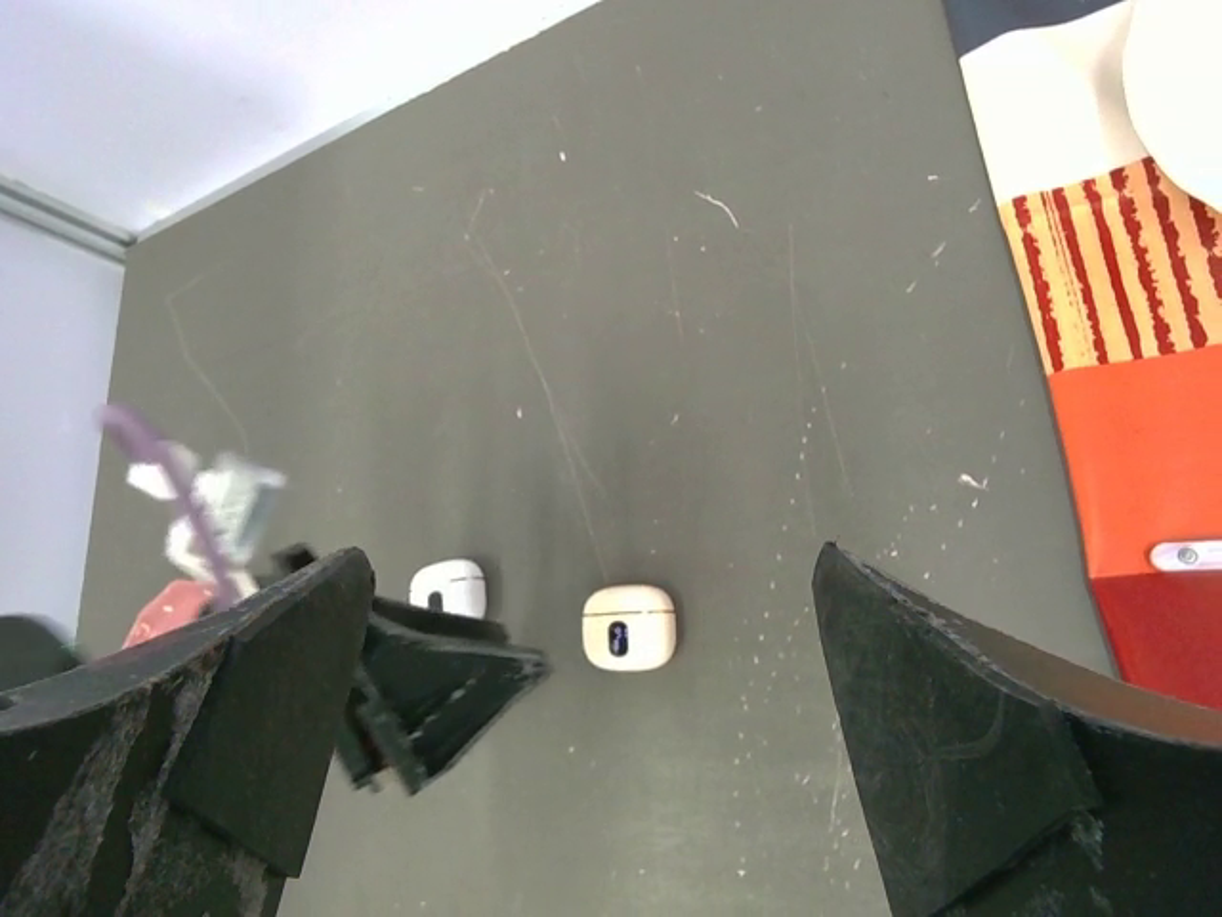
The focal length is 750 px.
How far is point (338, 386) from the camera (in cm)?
59.0
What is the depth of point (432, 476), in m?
0.52
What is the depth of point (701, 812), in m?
0.38
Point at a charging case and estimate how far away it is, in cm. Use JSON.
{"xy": [631, 631], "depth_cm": 39.6}
